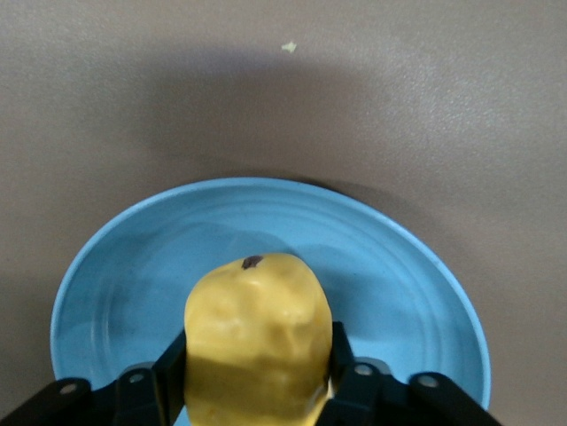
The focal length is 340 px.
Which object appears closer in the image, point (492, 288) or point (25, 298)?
point (492, 288)

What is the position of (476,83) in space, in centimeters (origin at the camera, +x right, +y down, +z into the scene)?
(7.3, -5.0, 13.0)

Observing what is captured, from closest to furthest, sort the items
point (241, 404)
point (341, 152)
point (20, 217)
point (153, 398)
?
point (153, 398) → point (241, 404) → point (341, 152) → point (20, 217)

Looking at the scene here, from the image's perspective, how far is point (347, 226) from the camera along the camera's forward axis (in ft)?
0.48

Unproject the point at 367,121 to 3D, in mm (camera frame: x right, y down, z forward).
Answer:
(33, -38, 138)

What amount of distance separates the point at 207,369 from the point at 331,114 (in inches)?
4.29

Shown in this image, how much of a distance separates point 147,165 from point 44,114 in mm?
51

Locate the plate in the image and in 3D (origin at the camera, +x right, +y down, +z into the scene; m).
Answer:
(399, 293), at (0.051, 0.035, 0.153)

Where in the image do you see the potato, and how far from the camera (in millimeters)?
(257, 343), 121 millimeters

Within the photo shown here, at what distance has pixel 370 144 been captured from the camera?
5.54 inches

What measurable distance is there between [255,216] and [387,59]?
0.08 meters

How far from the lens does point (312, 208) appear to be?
0.469 ft

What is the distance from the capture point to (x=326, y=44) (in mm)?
131

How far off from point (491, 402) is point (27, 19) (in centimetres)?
27.7

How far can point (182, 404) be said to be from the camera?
0.13m

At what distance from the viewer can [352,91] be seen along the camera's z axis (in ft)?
0.45

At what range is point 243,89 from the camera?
0.14 meters

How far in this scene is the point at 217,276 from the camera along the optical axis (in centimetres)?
13.3

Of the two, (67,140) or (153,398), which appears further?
(67,140)
